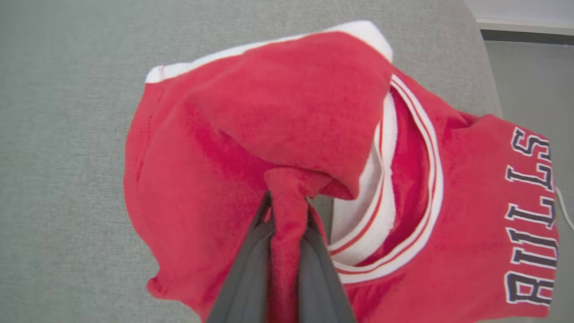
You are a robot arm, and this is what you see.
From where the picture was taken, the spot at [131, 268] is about 18.1 cm away.
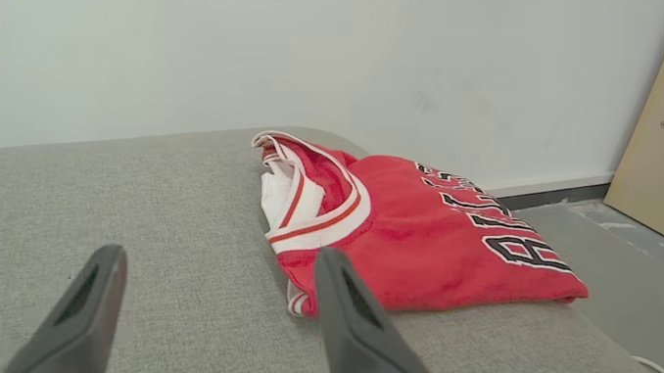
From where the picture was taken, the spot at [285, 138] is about 39.3 cm away.
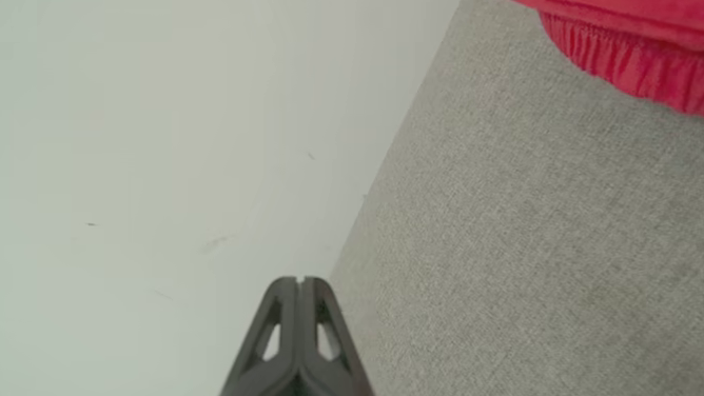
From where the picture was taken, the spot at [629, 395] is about 17.0 cm away.
